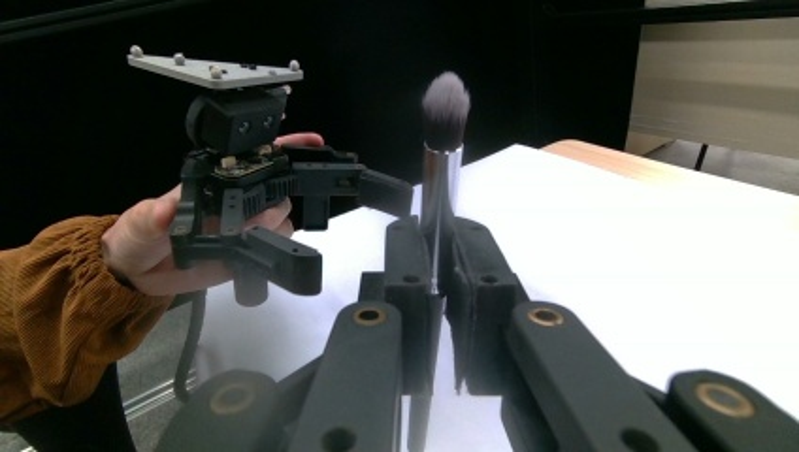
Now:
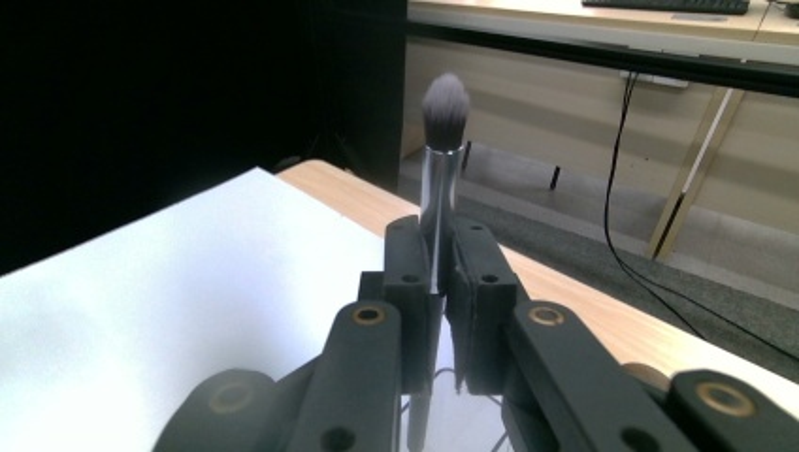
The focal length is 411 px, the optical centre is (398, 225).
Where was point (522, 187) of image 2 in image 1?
hidden
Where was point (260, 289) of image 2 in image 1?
[557, 233]
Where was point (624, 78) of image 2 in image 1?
out of view
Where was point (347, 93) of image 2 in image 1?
[567, 96]
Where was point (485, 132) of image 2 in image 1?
[734, 133]
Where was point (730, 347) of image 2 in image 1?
out of view
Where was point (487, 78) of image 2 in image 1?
[742, 67]
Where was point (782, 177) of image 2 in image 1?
out of view
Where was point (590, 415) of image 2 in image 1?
on the gripper
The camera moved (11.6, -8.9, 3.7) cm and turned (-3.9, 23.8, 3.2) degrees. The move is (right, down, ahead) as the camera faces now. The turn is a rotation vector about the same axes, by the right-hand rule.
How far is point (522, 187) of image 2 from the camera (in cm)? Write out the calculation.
Same point in image 1: hidden, so can't triangulate
Estimated depth ≈ 182.7 cm
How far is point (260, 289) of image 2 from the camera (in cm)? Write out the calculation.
Same point in image 1: (557, 233)
Lens distortion: small
Without the rotation = (557, 233) rotated by (3.9, -23.8, -3.2) degrees = (379, 201)
Disparity in x = 379 − 260 = 119 px
Pixels from centre = 379 − 398 = -19 px
Depth = (focal length × move right − pixels from centre × move ahead) ÷ disparity = (411 × 11.6 − (-19) × 3.7) ÷ 119 = (4767.6 − (-70.3)) ÷ 119 = 4837.9 ÷ 119 = 40.7 cm
